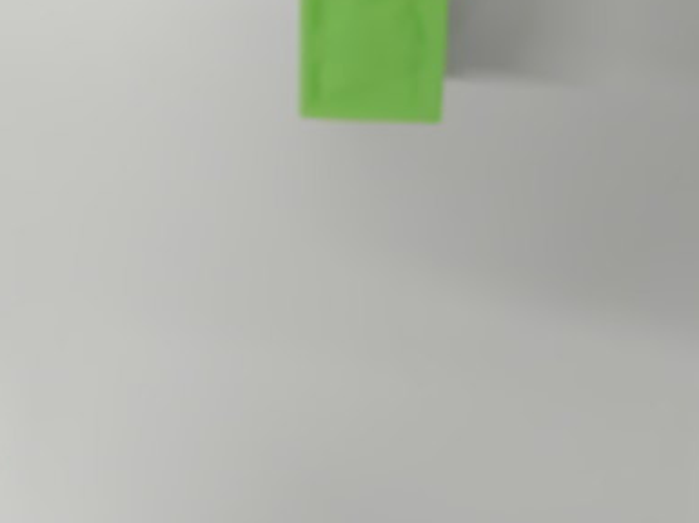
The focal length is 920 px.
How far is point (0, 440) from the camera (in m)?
0.507
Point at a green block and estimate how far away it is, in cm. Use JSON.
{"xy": [373, 13], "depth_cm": 33.3}
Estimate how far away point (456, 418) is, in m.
0.499
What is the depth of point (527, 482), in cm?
51.0
